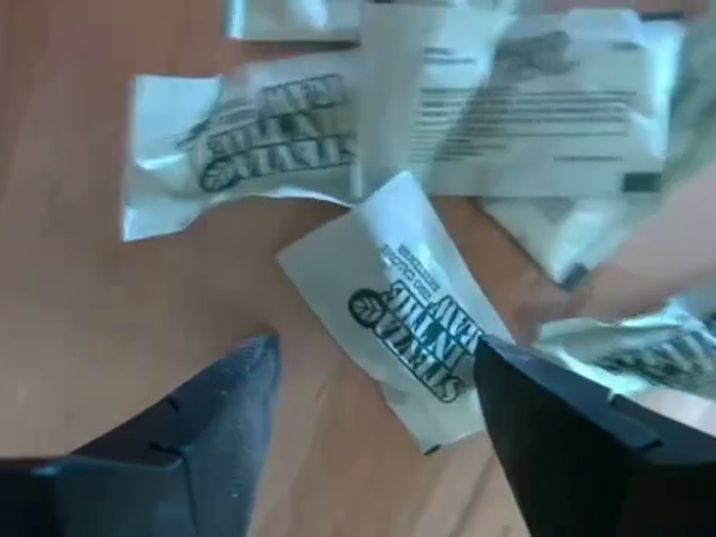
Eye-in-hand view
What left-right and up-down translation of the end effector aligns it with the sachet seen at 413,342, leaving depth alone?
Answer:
7 millimetres to the right; 4 millimetres up
